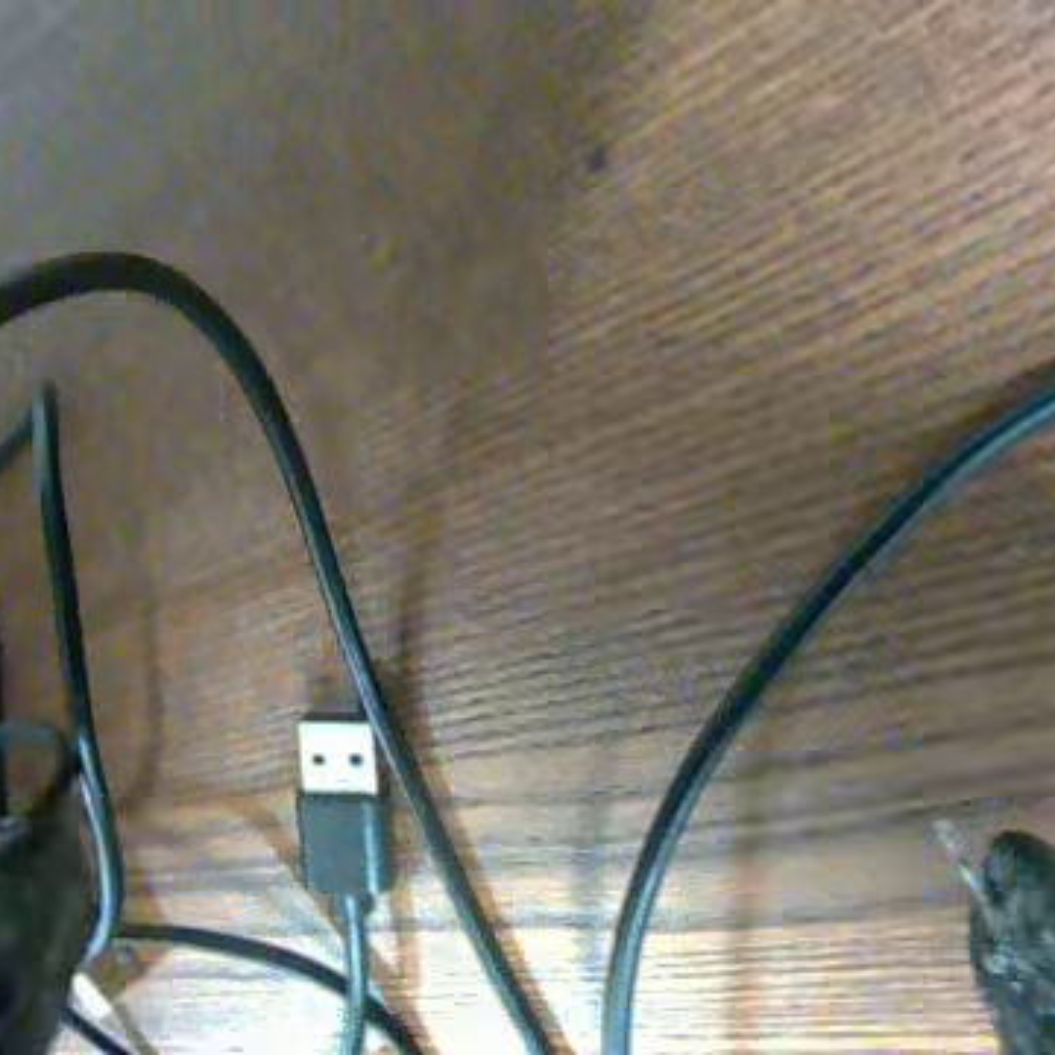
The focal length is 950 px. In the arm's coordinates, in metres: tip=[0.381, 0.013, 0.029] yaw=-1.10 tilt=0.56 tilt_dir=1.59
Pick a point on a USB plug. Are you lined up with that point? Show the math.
USB plug: at (344, 792)
Going straight down, the gripper lands at: (680, 738)
Error right in the picture ≈ -0.056 m
Error up in the picture ≈ -0.021 m
Picture right, in the arm's axes = (cos(yaw), sin(yaw)) = (cos(-1.10), sin(-1.10)) = (0.454, -0.891)
Picture up, in the arm's axes = (-sin(yaw), cos(yaw)) = (0.891, 0.454)
Move = error right × picture right + error up × picture up = -0.056 × (0.454, -0.891) + (-0.021) × (0.891, 0.454) = (-0.044, 0.040) m
Goal = tip + move = (0.381, 0.013) + (-0.044, 0.040) = (0.337, 0.053) m
Distance to move = √((-0.044)² + 0.040²) = 0.059 m
Lined up (within 0.02 m)? 0.059 ≥ 0.02, so no
